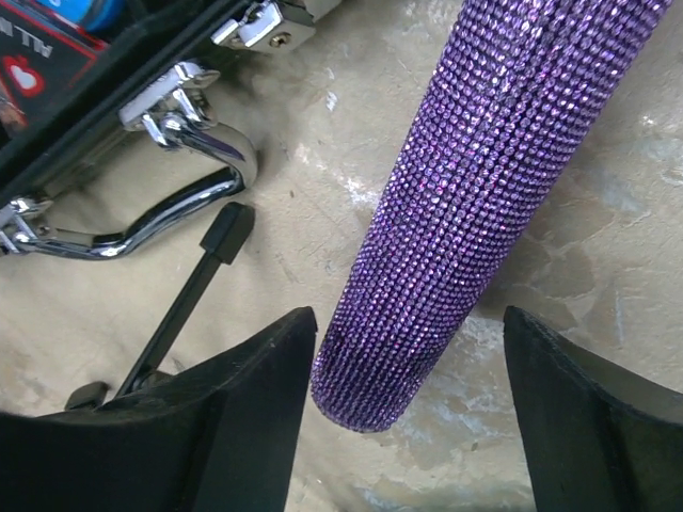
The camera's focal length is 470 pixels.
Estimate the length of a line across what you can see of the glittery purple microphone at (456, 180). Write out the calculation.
Actual size ≈ 3.6 cm
Opposite edges: (404, 147), (526, 225)
Size in pixels = √((526 − 404)² + (225 − 147)²) = 145 px
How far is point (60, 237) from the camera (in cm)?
18.2
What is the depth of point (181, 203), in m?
0.172
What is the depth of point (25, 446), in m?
0.041
